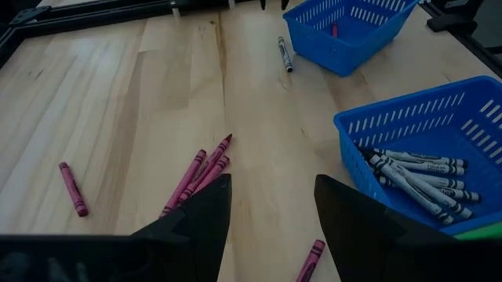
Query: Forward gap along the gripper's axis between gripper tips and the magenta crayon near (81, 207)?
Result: Approx. 11.5 centimeters.
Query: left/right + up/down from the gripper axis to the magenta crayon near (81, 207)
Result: 18.0 centimeters to the left / 9.0 centimeters down.
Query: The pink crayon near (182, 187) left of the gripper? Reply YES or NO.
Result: YES.
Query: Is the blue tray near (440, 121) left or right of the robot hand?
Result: Right.
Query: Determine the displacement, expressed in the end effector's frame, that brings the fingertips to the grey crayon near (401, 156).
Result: 13.0 centimeters to the right / 3.7 centimeters down / 12.3 centimeters forward.
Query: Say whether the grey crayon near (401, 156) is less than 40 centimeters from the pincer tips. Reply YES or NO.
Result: YES.
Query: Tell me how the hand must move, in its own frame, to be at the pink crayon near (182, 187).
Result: 8.0 centimeters to the left / 7.1 centimeters down / 12.4 centimeters forward.
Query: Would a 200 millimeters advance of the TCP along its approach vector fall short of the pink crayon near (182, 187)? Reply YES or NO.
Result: NO.
